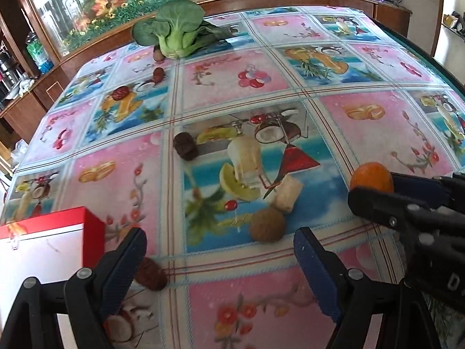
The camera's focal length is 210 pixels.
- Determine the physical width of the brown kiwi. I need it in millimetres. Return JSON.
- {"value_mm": 22}
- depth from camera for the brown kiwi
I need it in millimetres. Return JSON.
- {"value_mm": 120}
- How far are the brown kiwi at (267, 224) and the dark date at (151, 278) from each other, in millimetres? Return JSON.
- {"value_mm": 79}
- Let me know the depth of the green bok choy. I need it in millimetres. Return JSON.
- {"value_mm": 280}
